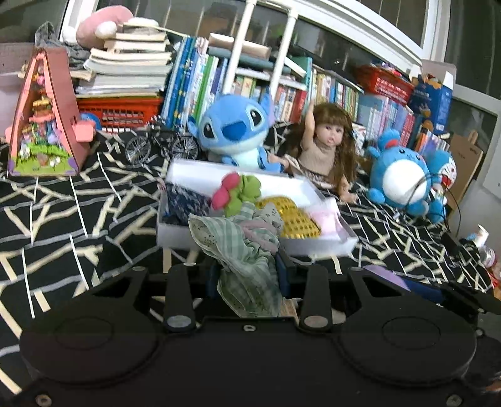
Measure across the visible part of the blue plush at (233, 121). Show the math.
Real size ≈ 15.1 cm
Opposite edges: (232, 94), (235, 165)
Size in the image = √((235 − 232)² + (165 − 94)²) = 71 px
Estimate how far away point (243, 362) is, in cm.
4.3
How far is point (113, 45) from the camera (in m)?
0.390
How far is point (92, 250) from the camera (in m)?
0.232
